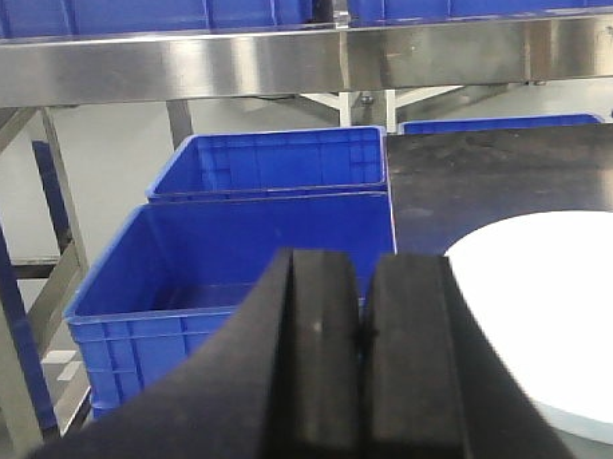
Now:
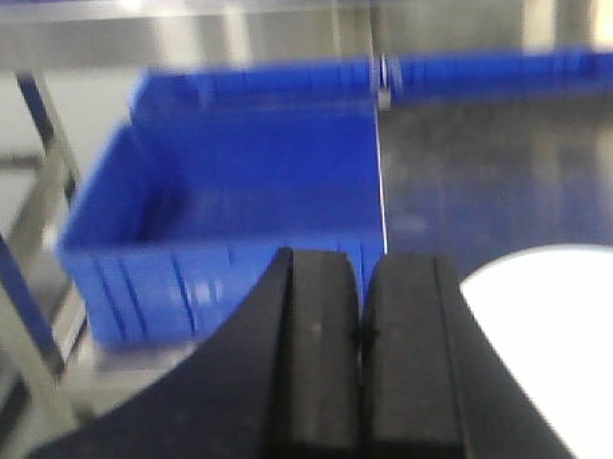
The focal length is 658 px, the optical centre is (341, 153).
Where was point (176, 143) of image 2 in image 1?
[191, 228]
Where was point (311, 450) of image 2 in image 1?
on the gripper
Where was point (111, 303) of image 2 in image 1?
[117, 370]
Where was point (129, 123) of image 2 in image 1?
[146, 204]
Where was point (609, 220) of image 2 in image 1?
[608, 203]
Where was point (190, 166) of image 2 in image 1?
[204, 253]
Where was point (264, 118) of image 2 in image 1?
[278, 203]
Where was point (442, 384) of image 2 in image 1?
on the gripper
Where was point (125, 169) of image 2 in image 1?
[140, 249]
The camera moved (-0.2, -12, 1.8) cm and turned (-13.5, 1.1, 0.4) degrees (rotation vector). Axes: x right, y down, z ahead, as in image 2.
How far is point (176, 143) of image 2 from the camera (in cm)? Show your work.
In image 1: (191, 228)
Lens distortion: small
Without the rotation = (191, 228) rotated by (13.5, -1.1, -0.4) degrees = (177, 73)
Disparity in y = 73 - 143 = -70 px
Pixels from centre = 73 - 153 = -80 px
Depth = (focal length * move down - pixels from centre * move ahead) / disparity = (658 * (-12) - (-80) * 1.8) / (-70) = (-7896 - (-144)) / (-70) = -7752 / (-70) = 110.7 cm
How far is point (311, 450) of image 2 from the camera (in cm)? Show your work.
In image 1: it moves with the camera, so can't triangulate
Depth by eye: about 7.6 cm
